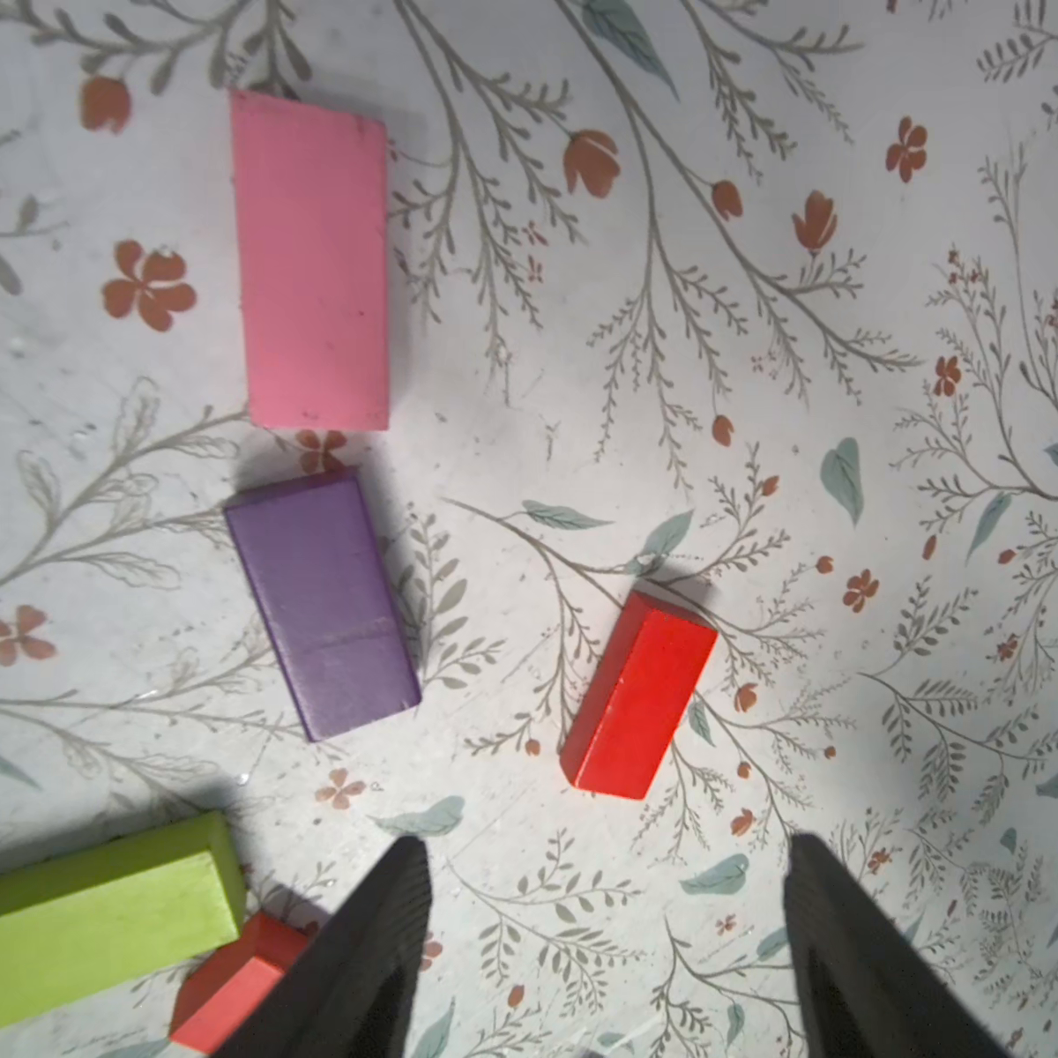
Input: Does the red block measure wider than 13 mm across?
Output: Yes.
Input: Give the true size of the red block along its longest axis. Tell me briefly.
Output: It comes to about 62 mm.
